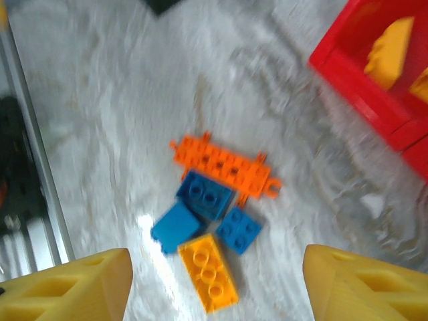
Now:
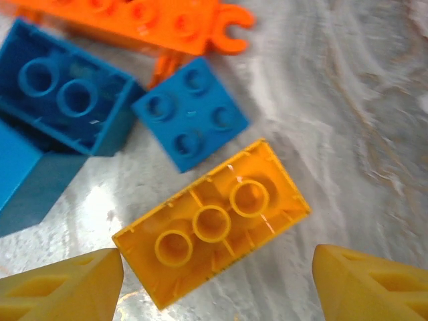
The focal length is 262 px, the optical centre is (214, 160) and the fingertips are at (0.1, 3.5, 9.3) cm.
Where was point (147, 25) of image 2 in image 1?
[239, 183]
